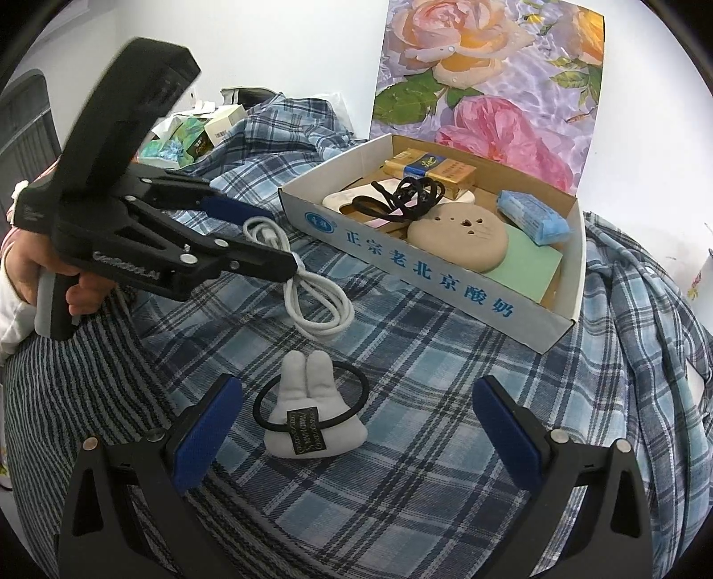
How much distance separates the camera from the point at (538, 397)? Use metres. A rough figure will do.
~0.12 metres.
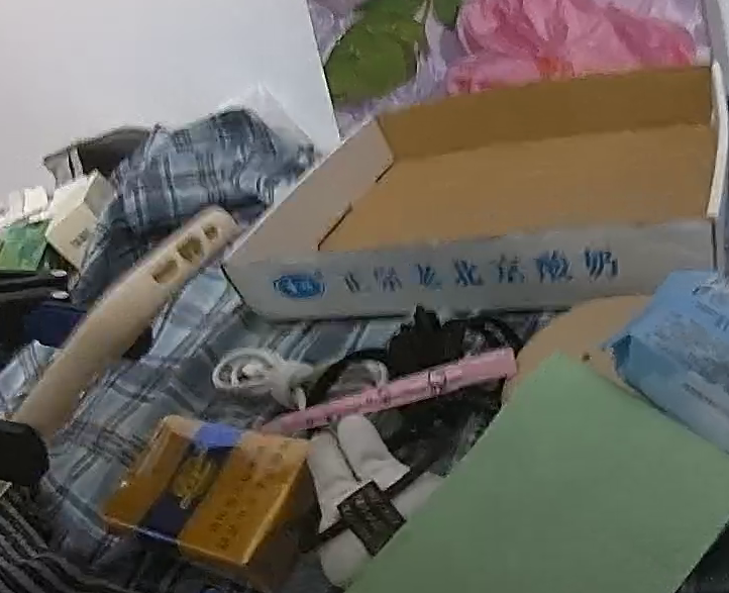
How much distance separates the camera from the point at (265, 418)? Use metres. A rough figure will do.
~0.26 metres.
